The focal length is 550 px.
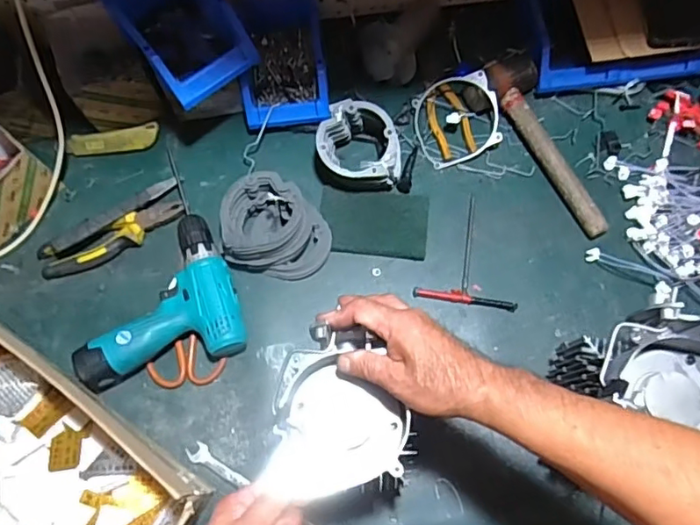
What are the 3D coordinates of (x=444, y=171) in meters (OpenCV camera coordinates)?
(0.131, -0.126, 0.763)

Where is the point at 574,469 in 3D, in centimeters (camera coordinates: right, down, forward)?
(14.9, 13.7, 36.6)

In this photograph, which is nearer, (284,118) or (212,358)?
(212,358)

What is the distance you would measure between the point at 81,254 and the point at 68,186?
109 mm

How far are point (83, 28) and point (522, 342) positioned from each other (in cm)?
73.5

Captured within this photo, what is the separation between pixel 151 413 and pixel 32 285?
24.2cm

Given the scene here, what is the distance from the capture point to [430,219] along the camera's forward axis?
2.424 ft

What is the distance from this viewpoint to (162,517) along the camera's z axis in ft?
2.02

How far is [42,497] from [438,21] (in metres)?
0.82

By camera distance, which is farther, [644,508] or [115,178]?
[115,178]

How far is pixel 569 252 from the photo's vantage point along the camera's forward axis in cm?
73.0

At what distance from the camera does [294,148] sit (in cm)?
77.5

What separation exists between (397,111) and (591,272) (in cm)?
34.6

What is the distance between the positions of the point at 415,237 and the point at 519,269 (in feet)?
0.47

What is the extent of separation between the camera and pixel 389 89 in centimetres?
80.0

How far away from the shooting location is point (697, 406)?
0.47 m

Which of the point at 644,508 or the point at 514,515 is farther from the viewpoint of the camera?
the point at 514,515

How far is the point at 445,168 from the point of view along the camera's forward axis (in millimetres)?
762

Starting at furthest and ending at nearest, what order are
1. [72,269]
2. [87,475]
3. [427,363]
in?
[72,269], [87,475], [427,363]

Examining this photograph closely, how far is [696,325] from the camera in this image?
0.49 m

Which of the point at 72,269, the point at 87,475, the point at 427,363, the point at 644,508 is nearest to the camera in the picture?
the point at 644,508

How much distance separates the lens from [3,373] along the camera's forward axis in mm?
654

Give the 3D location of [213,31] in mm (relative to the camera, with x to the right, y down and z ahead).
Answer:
(-171, -290, 691)
